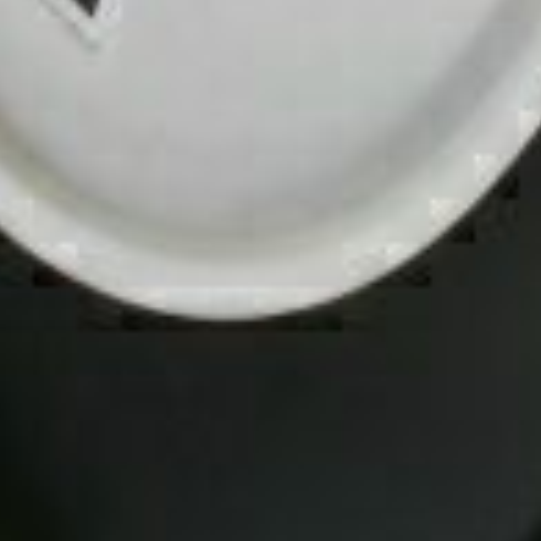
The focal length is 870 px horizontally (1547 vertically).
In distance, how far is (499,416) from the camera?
20.0 cm

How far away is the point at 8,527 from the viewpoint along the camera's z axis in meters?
0.212

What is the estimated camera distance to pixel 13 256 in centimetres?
20.1

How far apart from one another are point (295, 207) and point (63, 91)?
0.051 meters

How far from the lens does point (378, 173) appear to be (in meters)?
0.186

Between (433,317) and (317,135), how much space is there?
3.6cm

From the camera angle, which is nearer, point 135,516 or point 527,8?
point 527,8

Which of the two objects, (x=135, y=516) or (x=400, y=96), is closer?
(x=400, y=96)

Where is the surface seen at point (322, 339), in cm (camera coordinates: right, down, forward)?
(1.2, 0.9, 20.0)

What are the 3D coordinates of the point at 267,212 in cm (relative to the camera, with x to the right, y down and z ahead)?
(-0.1, -0.7, 18.9)

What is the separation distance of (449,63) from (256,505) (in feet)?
0.241

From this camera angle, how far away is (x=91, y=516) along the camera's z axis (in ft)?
0.689

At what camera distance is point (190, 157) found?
0.192m

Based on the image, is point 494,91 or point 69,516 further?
point 69,516

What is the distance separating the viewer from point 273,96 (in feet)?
0.618

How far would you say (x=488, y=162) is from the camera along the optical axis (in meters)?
0.187

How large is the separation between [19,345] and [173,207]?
4.1 centimetres

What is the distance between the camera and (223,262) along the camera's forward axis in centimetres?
18.8

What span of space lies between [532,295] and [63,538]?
4.49 inches

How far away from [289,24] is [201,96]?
2.1 centimetres

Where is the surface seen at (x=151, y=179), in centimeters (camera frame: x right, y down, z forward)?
(-2.6, -1.1, 19.3)
